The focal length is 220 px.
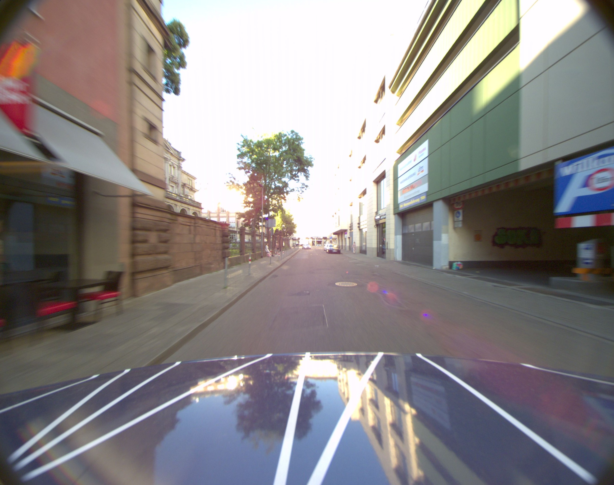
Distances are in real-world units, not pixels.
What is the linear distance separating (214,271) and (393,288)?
803 centimetres

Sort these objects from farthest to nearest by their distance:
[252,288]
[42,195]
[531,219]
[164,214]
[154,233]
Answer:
[531,219] → [252,288] → [164,214] → [154,233] → [42,195]

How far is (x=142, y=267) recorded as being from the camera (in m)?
5.78

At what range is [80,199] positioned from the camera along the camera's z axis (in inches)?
166

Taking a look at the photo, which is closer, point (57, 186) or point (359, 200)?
point (57, 186)

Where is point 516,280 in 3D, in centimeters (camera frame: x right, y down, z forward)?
(867, 150, 897)

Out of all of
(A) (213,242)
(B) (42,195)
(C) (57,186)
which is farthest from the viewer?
(A) (213,242)

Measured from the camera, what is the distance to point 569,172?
602 centimetres

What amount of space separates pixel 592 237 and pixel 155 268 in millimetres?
21213

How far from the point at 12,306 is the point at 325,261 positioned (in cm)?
1708

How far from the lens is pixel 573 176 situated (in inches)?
234

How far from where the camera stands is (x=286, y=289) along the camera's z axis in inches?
315

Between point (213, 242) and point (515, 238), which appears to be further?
point (515, 238)

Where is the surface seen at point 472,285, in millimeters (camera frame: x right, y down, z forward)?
(6447, 1572, 8434)

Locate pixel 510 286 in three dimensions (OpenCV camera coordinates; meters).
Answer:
(7.49, 1.54, 7.97)

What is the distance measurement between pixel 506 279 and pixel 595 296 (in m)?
3.08

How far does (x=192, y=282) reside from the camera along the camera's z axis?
8367mm

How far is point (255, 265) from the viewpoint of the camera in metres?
15.0

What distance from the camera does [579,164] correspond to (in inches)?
228

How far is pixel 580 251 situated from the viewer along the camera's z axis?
665 cm

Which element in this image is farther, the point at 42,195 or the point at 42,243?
the point at 42,243

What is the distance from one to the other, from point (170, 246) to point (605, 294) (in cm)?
1338

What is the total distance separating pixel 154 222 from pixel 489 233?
623 inches
